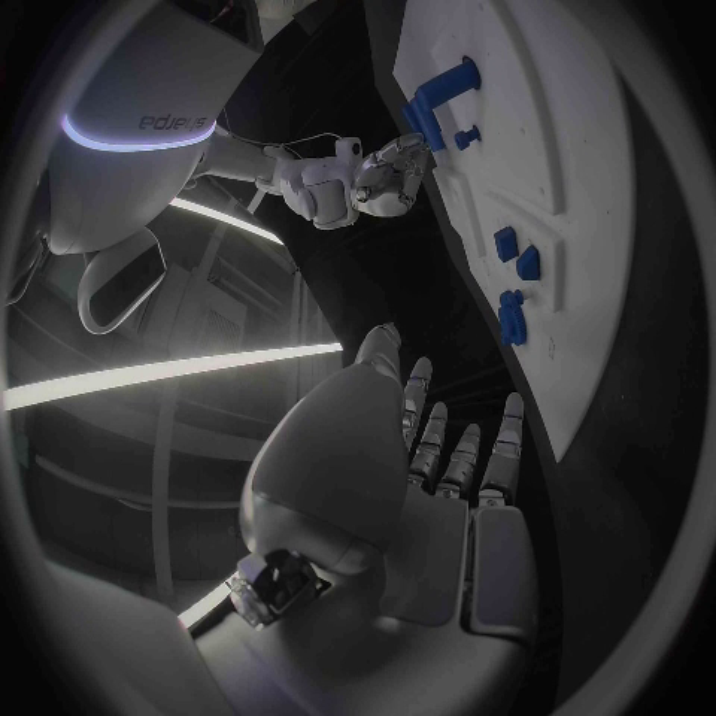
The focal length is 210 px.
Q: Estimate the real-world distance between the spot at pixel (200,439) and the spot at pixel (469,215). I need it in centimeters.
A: I'd say 197.9 centimeters.
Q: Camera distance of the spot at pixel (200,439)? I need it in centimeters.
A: Roughly 134.1 centimeters from the viewpoint.
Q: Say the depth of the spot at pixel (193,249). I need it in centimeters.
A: Somewhere near 202.6 centimeters.
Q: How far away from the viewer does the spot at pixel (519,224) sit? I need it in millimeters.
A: 112 millimeters from the camera.
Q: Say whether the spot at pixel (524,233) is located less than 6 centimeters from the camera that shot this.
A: Nope.
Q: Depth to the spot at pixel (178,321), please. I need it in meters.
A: Maybe 1.844 meters.
